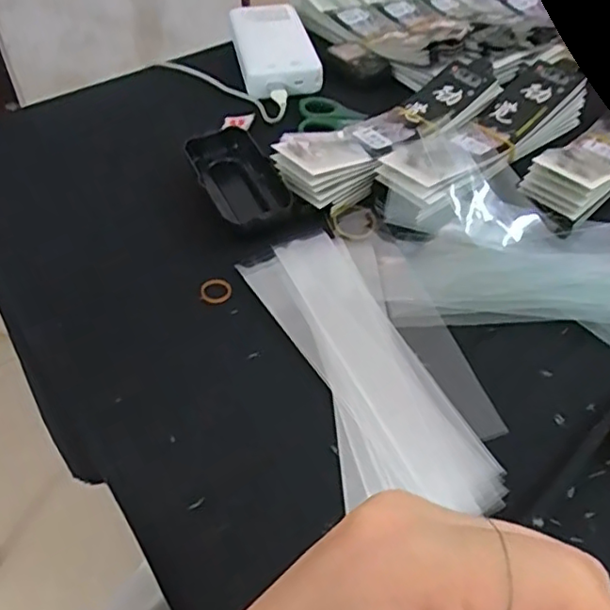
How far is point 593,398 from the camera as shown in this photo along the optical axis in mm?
342

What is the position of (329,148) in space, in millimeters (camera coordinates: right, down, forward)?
(18, -116, 449)

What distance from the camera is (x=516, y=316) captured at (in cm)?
38.2

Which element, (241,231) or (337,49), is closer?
(241,231)

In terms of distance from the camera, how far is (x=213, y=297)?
0.396 metres

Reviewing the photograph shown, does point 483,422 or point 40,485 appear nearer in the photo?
point 483,422

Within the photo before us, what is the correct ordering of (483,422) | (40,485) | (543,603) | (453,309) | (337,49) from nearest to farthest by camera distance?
1. (543,603)
2. (483,422)
3. (453,309)
4. (337,49)
5. (40,485)

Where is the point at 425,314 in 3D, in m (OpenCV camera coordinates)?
(0.075, 0.006, 0.381)

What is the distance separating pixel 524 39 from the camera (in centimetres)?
55.9

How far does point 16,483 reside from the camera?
3.716 feet

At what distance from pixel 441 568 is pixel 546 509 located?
0.688 ft

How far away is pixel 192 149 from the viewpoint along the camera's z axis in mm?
469

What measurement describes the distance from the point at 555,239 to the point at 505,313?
0.255 ft

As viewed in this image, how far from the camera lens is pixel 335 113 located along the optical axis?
1.731 feet

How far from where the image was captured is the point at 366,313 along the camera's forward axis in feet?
1.246

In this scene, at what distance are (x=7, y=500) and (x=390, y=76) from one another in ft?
3.311

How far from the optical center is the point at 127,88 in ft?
1.932

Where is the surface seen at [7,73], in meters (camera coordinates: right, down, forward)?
(-0.739, -0.573, 1.504)

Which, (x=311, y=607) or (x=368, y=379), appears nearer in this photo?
(x=311, y=607)

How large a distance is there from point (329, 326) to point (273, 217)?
0.296ft

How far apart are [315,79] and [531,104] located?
18.4 centimetres

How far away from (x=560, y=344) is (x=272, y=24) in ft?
1.339

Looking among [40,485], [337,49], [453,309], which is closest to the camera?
[453,309]
